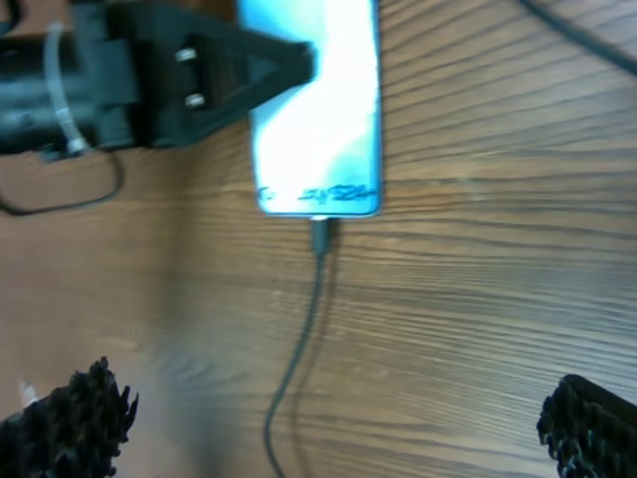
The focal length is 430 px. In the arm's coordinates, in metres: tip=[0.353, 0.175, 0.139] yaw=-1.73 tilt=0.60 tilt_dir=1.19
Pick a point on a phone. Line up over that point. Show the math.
Phone: pixel (316, 126)
Where the gripper would land: (515, 234)
Gap right in the image: about -0.116 m
Gap up in the image: about 0.047 m
Image right, in the arm's axes = (cos(yaw), sin(yaw)) = (cos(-1.73), sin(-1.73)) = (-0.159, -0.987)
Image up, in the arm's axes = (-sin(yaw), cos(yaw)) = (0.987, -0.159)
Move = gap right * image right + gap up * image up = -0.116 * (-0.159, -0.987) + 0.047 * (0.987, -0.159) = (0.065, 0.107) m
Goal = tip + move = (0.353, 0.175) + (0.065, 0.107) = (0.418, 0.282) m
Length of the move = sqrt(0.065^2 + 0.107^2) = 0.125 m
Lined up before moving (within 0.02 m)? 0.125 >= 0.02, so no
